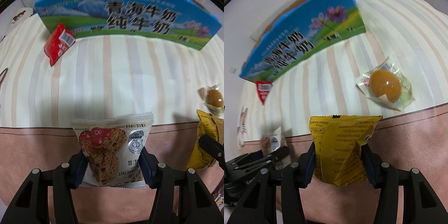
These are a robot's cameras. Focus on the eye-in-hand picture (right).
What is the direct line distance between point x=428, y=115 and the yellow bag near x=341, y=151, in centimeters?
roughly 12.9 cm
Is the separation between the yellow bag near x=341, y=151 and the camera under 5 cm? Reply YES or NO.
NO
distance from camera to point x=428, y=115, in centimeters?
I'd estimate 10.6 cm.
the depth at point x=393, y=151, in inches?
Its depth is about 4.7 in.
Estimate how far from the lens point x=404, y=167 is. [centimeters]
10.9 cm.
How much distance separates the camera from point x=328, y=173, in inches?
Estimated at 3.5 in.
